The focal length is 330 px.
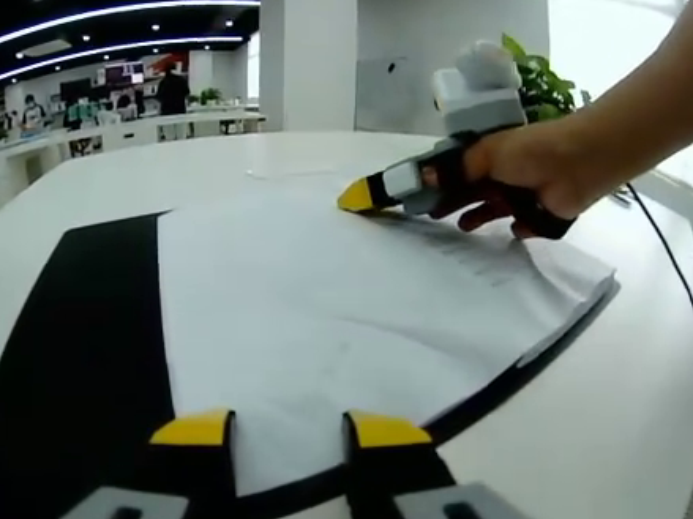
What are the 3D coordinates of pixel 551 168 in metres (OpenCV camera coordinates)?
(0.139, -0.059, 0.185)

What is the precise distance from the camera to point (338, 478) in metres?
0.10

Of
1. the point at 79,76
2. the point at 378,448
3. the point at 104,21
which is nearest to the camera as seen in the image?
the point at 378,448

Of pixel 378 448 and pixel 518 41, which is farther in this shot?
pixel 518 41

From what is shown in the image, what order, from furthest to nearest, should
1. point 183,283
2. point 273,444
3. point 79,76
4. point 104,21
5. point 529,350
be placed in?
point 79,76, point 104,21, point 183,283, point 529,350, point 273,444

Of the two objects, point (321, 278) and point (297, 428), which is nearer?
point (297, 428)

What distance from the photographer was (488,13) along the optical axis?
2.08 meters

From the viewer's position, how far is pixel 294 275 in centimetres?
21.3

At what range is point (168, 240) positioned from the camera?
0.25m

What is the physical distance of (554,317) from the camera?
18.1 cm

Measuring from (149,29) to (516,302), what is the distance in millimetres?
7097

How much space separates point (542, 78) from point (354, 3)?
2579 mm

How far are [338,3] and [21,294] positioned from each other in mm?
3211

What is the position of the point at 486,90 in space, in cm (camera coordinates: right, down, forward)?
(10.9, -12.3, 20.9)

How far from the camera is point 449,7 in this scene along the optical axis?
2.37m

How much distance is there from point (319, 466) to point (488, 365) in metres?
0.10

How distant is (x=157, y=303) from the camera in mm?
176

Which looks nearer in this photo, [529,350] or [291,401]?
[291,401]

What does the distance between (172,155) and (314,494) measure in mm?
734

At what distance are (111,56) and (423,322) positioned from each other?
7.26m

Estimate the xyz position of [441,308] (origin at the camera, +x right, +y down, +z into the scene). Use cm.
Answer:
(5.6, 2.8, 18.8)

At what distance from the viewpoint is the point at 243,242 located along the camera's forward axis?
25.4 cm

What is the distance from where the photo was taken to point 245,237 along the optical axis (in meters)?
0.26
